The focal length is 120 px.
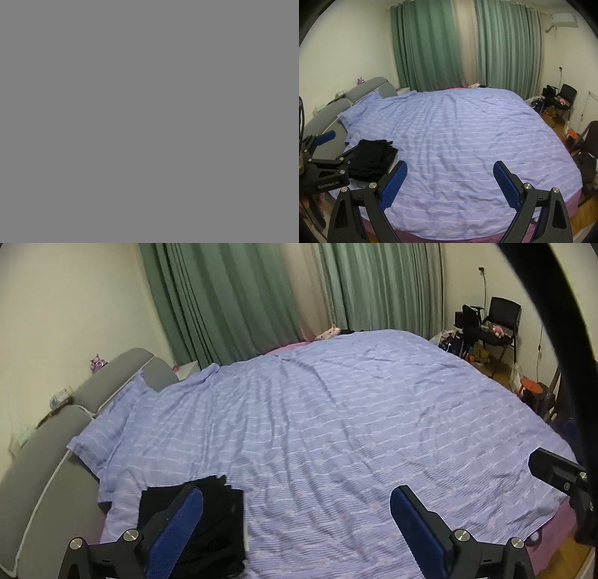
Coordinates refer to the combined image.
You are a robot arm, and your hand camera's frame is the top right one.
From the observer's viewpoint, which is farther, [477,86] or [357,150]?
[477,86]

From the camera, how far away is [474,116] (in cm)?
97.6

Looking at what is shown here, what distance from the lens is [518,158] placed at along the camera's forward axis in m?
0.582

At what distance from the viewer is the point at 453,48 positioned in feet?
6.292

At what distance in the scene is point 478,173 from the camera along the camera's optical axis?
54.1cm

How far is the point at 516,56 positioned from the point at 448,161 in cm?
251.3

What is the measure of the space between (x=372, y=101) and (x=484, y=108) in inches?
52.40

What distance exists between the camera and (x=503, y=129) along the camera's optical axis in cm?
80.7

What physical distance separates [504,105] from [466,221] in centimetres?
114.7

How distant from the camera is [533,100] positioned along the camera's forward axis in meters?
2.032

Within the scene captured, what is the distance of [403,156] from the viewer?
0.687 metres

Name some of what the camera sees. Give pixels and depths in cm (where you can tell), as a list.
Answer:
- grey padded headboard (323, 119)
- black chair (569, 91)
- pants (374, 157): 55.7 cm
- dark chair (590, 138)

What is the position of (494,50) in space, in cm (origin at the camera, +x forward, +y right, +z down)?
(181.8, 90.5, -158.6)

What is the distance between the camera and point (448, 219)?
1.227 ft

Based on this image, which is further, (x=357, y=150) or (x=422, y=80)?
(x=422, y=80)

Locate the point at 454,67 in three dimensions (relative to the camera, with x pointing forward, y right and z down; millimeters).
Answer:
(2165, 105, -1274)

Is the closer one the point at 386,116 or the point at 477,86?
the point at 386,116

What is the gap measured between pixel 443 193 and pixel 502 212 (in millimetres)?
290
